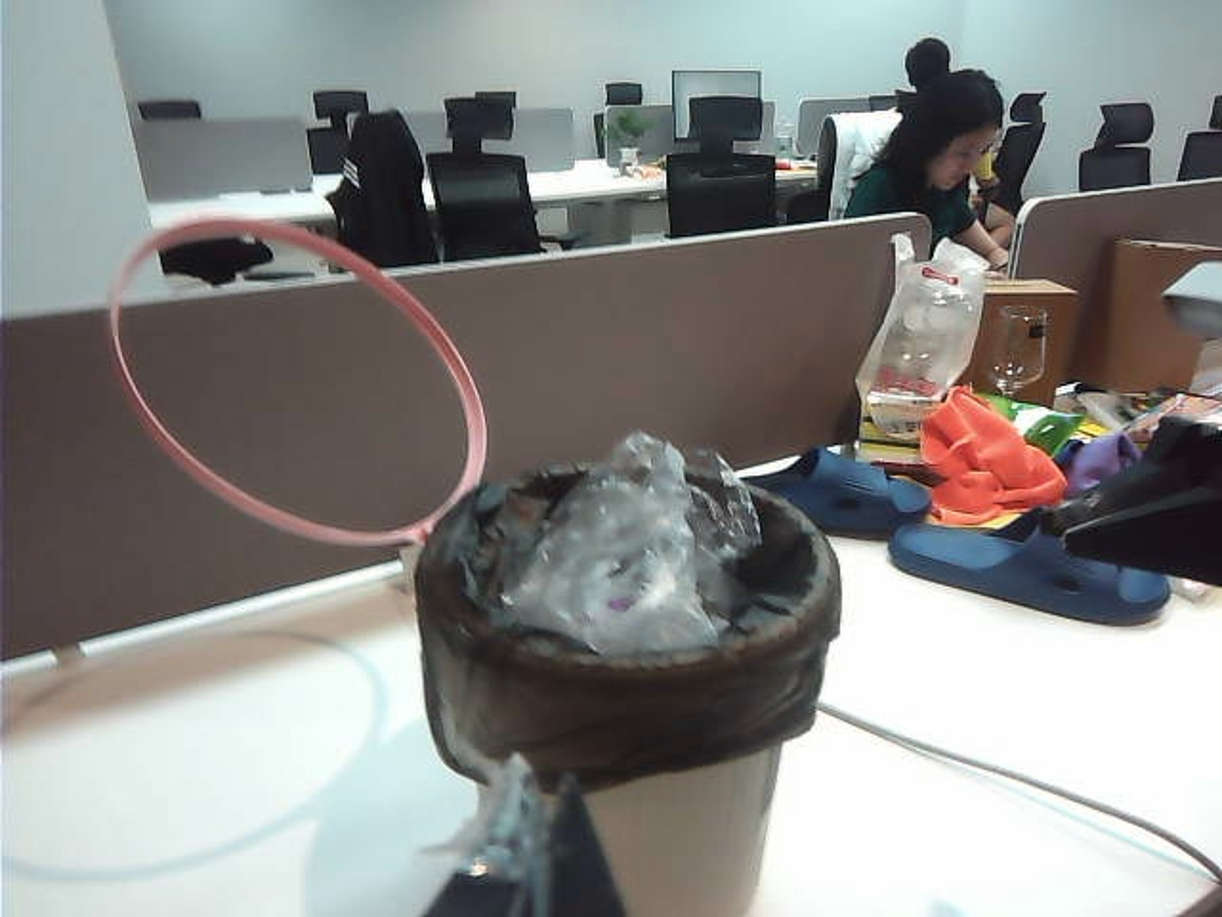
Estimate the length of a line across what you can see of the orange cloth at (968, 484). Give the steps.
Actual span ≈ 15.1 cm
Opposite edges: (938, 519), (1016, 432)
Span in pixels = √((1016 - 938)² + (519 - 432)²) = 117 px
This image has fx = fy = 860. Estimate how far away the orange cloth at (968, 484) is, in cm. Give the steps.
Distance = focal length · actual span / span in pixels = 860 · 15.1 / 117 = 111.0 cm
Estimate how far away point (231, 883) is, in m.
0.615
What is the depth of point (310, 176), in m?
4.230
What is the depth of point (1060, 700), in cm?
78.7
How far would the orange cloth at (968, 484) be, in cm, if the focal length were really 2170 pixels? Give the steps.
Distance = focal length · actual span / span in pixels = 2170 · 15.1 / 117 = 280.1 cm
